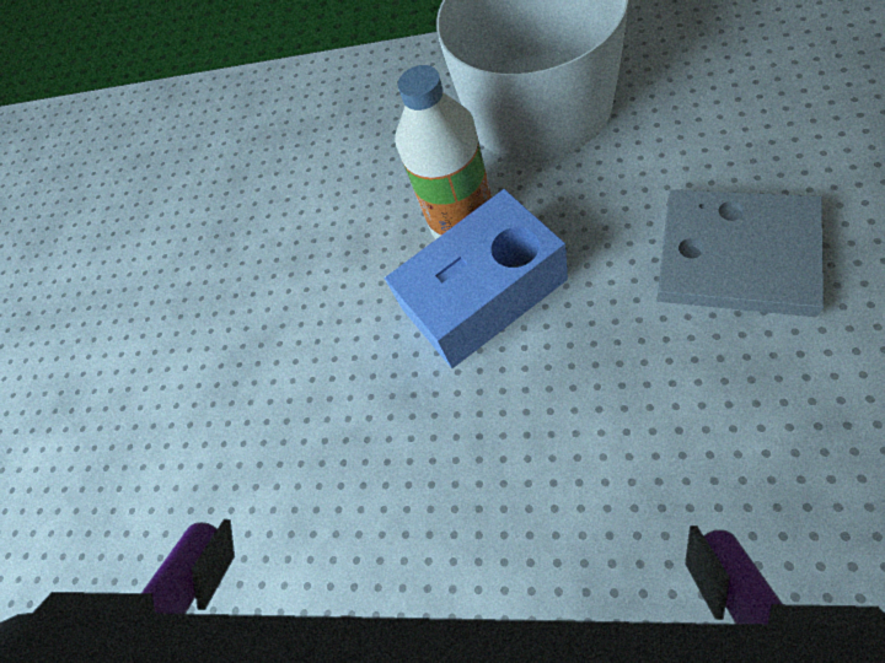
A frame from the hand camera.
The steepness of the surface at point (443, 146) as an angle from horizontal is 60 deg.
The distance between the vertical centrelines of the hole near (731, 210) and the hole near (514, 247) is 6.9 inches.
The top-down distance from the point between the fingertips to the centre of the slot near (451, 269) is 9.6 inches.
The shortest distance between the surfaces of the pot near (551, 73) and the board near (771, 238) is 3.8 inches.
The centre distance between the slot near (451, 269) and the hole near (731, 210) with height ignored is 9.0 inches.
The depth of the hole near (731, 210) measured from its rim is 0.3 inches.
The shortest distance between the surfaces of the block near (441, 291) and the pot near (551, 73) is 2.8 inches.
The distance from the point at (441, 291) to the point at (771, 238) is 10.2 inches.
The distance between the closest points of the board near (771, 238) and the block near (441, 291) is 2.9 inches.
